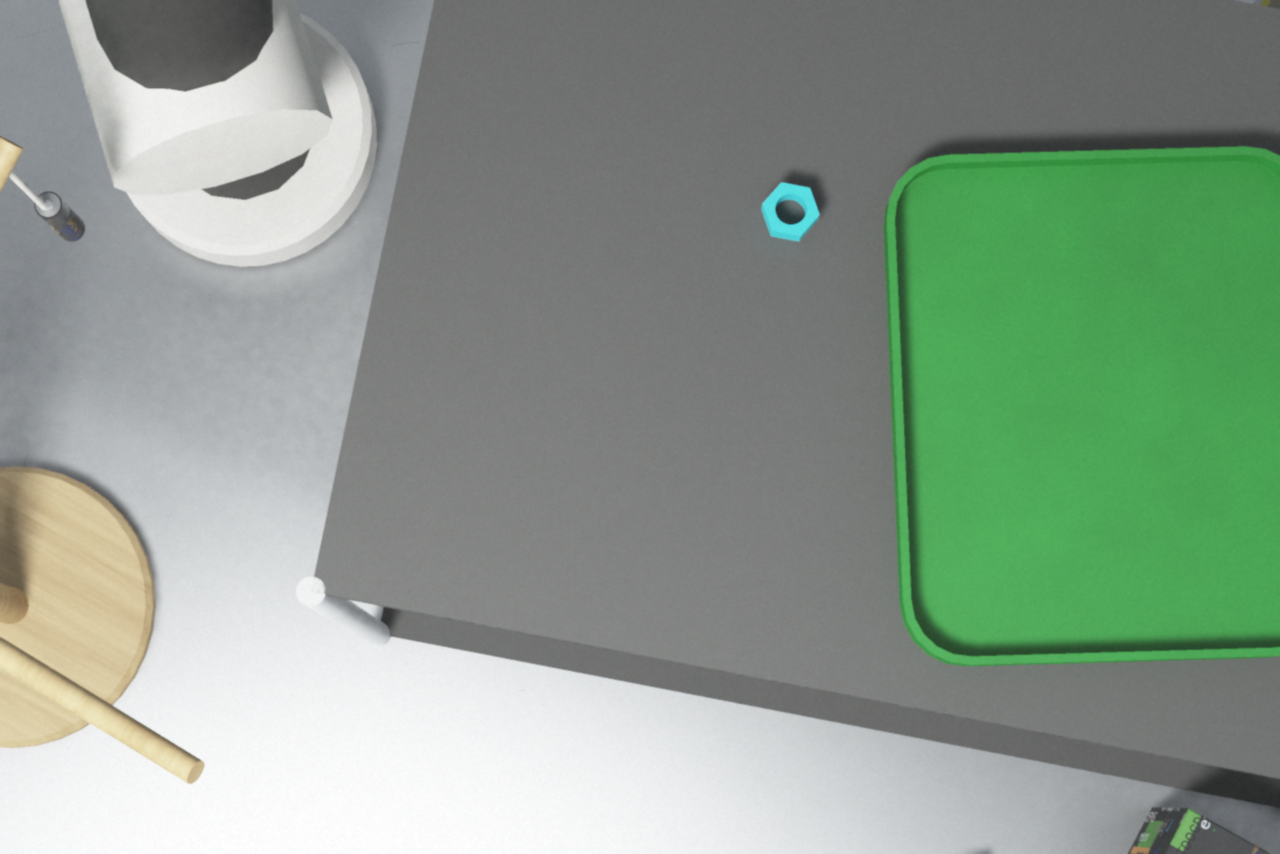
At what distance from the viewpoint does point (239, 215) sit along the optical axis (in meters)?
1.28

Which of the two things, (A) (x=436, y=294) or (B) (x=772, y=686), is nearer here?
(A) (x=436, y=294)

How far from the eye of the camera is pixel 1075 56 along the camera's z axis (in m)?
1.04

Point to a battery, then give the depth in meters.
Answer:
[61,217], 1.017 meters

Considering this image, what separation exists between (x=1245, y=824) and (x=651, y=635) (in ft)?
1.34

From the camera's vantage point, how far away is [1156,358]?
102.3cm

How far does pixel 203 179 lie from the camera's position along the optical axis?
1164mm

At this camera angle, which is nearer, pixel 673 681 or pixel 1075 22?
pixel 1075 22

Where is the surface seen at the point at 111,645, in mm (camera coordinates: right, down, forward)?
(-253, 105, 1274)

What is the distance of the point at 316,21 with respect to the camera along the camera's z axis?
1330mm

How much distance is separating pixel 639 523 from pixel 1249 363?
0.795ft

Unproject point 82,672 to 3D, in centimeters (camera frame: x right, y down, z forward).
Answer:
(-26.7, 11.7, 127.2)

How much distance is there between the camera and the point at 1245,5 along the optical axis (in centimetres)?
104.5

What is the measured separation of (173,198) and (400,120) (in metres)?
0.12

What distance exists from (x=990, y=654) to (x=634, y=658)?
12.00 inches

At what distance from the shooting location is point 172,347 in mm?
1308

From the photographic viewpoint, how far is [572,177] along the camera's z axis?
103.5 cm
